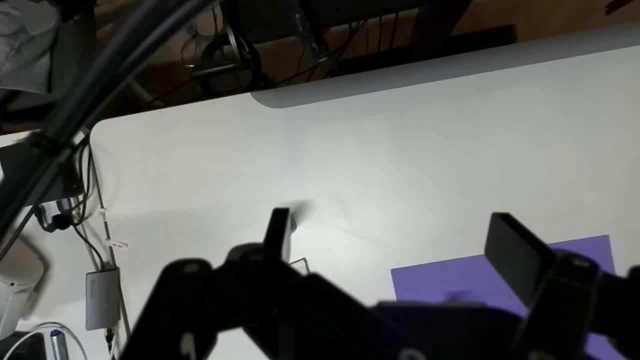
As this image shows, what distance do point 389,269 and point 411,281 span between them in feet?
0.133

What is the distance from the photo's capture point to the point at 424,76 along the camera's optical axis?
0.563 m

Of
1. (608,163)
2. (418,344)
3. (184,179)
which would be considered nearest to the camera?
(418,344)

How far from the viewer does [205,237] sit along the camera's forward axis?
0.645m

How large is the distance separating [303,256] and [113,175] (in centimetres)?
37.2

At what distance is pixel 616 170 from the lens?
0.533 m

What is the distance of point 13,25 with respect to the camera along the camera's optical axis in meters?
0.751

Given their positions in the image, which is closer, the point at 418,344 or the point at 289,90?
the point at 418,344

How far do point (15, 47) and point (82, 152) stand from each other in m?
0.327

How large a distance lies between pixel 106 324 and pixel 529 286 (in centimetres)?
74.3

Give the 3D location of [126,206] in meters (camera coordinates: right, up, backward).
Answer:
(-0.352, -0.044, -0.662)

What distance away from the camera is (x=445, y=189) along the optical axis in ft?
1.875

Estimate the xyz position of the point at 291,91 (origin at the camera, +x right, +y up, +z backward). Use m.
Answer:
(-0.049, 0.148, -0.597)

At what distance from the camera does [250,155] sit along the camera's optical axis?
61.5cm

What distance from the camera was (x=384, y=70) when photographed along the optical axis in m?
0.574

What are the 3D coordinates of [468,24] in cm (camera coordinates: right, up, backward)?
(51.2, 55.0, -128.3)

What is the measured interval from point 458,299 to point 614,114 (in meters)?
0.354

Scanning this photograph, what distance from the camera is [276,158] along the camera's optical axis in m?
0.608

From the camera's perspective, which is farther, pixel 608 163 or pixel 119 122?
pixel 119 122

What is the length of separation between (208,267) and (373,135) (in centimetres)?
49.4

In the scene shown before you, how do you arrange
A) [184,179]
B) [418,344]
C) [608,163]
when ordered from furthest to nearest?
1. [184,179]
2. [608,163]
3. [418,344]

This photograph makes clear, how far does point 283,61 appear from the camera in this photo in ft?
4.615

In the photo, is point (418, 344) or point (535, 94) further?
point (535, 94)
